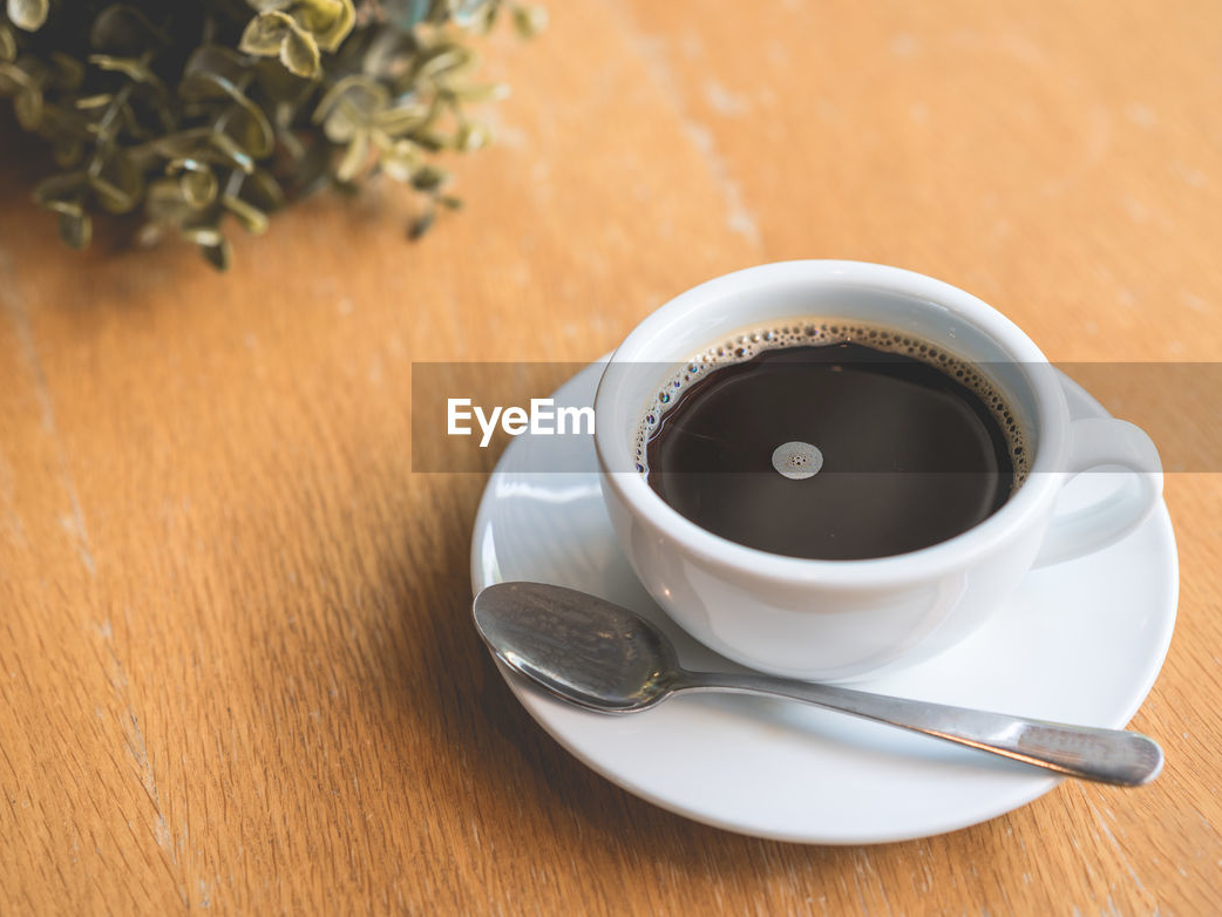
- Which has the lower depth value, the white coffee cup or the point at (x=73, y=395)? Answer in JSON.
- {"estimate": "white coffee cup"}
- Which has the lower depth value, the point at (x=309, y=752) or the point at (x=472, y=221)? Answer in JSON.
- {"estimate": "point at (x=309, y=752)"}
- in the picture how much farther away the point at (x=1121, y=222) is than the metal spoon at (x=649, y=671)
(in mm) No need to be exact. Answer in JSON.
- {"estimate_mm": 134}
